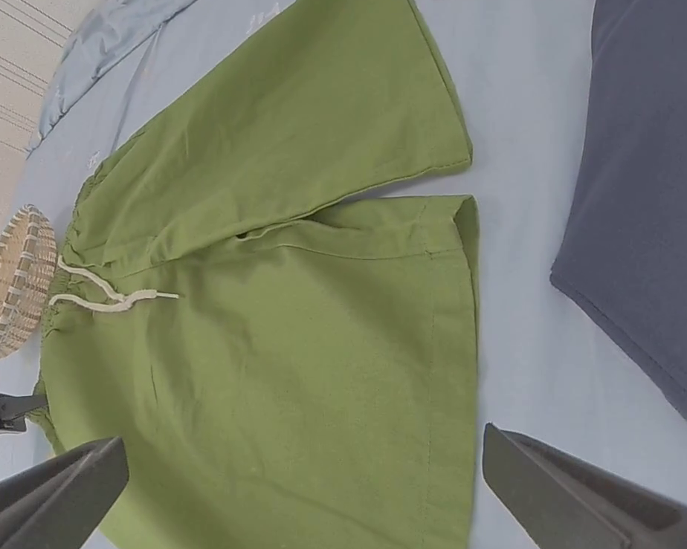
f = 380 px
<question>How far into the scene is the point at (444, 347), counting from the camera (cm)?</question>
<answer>18.4 cm</answer>
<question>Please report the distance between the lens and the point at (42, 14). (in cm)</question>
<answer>98.4 cm</answer>
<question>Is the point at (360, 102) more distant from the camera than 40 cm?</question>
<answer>no</answer>
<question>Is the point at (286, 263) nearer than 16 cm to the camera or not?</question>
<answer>no</answer>
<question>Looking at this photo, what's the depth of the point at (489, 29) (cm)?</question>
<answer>22.3 cm</answer>
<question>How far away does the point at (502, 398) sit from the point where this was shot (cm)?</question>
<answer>17.0 cm</answer>
